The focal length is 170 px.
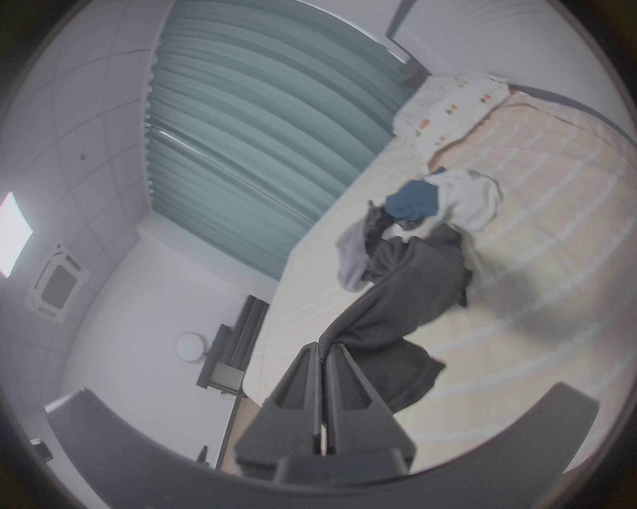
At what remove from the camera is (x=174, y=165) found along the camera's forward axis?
5.304ft

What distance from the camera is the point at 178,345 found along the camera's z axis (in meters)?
2.027

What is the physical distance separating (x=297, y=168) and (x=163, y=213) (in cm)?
272.4

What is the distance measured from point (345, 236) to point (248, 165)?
1535 millimetres

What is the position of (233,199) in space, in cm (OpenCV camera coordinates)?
(-102.0, -67.3, 189.7)

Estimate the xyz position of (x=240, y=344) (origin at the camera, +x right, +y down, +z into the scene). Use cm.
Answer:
(-116.9, 135.0, 226.4)

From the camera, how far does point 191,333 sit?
7.292 ft

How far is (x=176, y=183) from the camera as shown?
182.6 centimetres

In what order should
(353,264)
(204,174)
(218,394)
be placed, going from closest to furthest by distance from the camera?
1. (353,264)
2. (204,174)
3. (218,394)

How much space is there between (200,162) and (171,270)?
200.1cm

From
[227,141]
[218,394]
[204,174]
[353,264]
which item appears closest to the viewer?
[353,264]

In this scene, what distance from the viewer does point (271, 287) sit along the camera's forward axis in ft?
10.053

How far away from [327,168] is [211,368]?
9.320 ft

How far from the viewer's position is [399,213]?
1.513ft

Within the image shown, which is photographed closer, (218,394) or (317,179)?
(317,179)

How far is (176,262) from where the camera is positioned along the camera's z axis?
2.522 meters

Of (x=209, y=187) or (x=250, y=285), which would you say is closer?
(x=209, y=187)

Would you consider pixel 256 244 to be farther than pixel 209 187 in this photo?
Yes

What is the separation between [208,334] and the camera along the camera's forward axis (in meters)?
2.363

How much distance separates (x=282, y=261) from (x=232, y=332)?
4.498 feet

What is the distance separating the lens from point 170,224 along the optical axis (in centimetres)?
241.7

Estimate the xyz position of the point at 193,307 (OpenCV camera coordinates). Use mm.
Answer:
(-2071, 881, 2414)

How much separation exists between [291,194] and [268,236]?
2.560 feet
